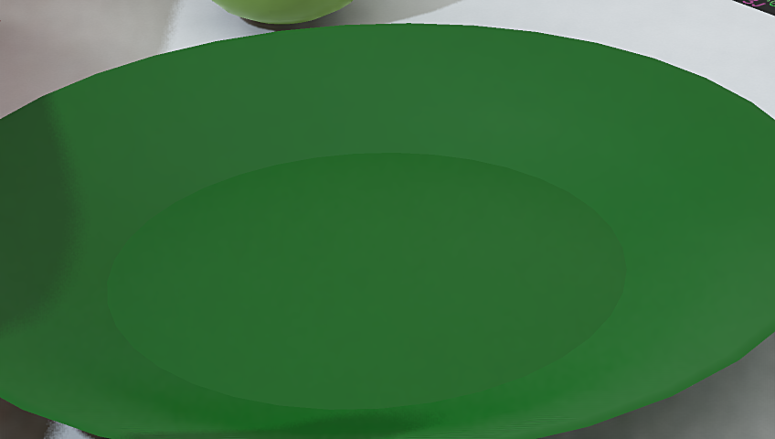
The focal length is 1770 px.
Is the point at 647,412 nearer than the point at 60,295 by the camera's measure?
Yes

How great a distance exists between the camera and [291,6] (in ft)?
1.925

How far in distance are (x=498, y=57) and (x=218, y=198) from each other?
0.098 m

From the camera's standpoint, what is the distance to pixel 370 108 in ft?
1.709

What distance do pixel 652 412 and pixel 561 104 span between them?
5.42 inches

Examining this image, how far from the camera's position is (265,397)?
1.305 ft

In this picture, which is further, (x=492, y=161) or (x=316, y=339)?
(x=492, y=161)

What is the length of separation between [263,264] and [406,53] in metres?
0.108

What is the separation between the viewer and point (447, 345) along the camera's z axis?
41.4 cm

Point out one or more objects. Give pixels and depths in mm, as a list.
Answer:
- plate (380, 237): 463 mm

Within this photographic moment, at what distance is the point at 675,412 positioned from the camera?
0.393 meters

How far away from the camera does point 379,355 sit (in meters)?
0.412

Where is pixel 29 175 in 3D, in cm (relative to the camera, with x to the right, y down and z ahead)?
(-9.6, -1.2, 47.5)

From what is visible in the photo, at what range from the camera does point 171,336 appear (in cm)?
42.3

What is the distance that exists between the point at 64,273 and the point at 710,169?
0.170 m

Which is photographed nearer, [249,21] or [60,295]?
[60,295]

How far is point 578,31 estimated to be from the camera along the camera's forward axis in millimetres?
595

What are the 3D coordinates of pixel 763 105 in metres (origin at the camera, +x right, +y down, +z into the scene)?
(0.114, -0.035, 0.536)
